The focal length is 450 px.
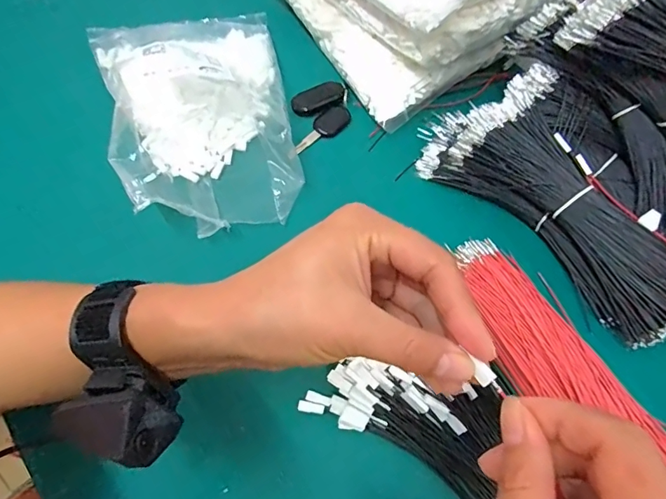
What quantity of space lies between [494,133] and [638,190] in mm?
127

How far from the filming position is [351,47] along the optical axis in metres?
0.464

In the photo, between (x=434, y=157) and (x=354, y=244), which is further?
(x=434, y=157)

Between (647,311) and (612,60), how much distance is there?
201 mm

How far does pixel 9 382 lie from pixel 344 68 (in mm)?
393

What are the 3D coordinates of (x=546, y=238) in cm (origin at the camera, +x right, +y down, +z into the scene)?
(19.4, -1.0, 41.0)

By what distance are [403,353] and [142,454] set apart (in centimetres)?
12.7

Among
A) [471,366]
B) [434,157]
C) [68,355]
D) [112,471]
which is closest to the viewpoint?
[471,366]

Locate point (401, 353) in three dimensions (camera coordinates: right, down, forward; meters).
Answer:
(0.028, 0.043, 0.186)

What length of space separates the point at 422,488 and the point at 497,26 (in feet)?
1.331

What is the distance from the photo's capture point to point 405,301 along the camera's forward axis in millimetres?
227

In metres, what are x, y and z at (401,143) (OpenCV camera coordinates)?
(0.069, -0.108, 0.456)

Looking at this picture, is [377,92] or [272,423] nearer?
[272,423]

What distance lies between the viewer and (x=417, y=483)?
319 millimetres

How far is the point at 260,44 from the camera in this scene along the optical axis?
19.62 inches

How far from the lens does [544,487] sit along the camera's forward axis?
158 mm

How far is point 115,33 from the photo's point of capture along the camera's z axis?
0.441 m

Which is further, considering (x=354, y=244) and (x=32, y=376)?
(x=32, y=376)

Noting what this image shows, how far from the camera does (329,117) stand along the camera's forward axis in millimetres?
468

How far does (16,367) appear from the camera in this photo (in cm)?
25.0

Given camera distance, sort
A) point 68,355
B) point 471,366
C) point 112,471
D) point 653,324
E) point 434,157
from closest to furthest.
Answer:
point 471,366 → point 68,355 → point 112,471 → point 653,324 → point 434,157

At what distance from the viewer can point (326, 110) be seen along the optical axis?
1.536 feet

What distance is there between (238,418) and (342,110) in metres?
0.313
